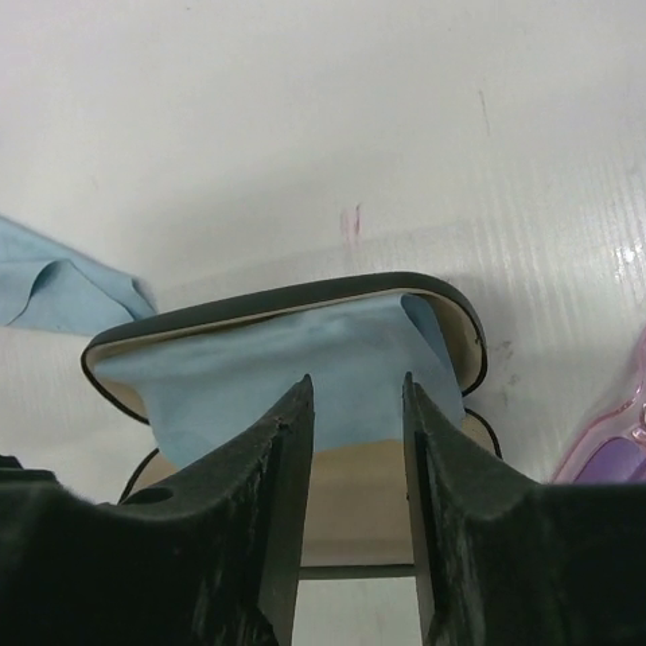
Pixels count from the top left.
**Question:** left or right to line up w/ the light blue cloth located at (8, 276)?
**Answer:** left

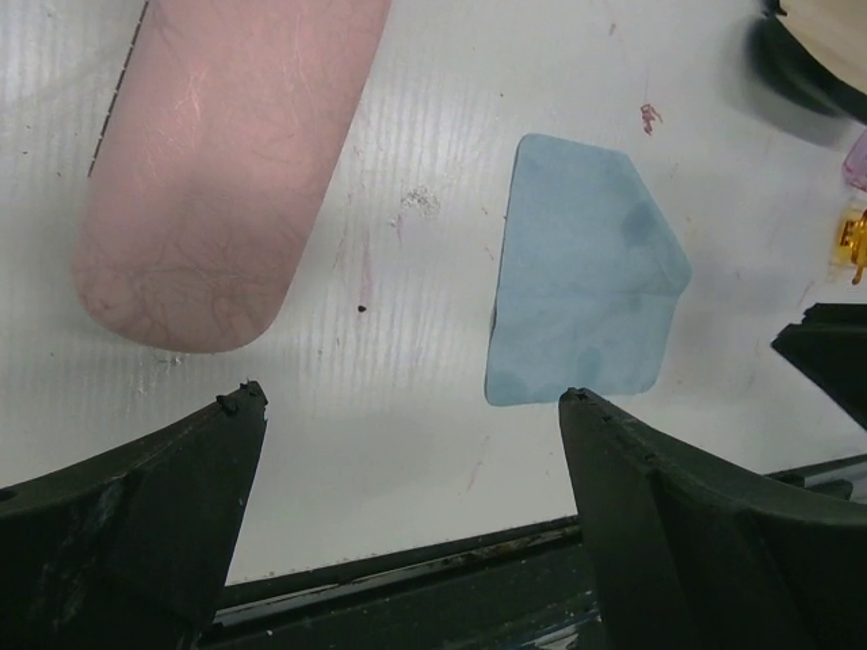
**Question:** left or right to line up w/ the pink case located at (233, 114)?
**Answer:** left

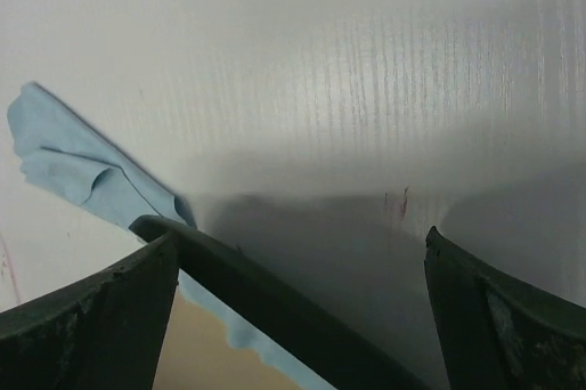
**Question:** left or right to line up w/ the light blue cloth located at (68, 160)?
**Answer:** left

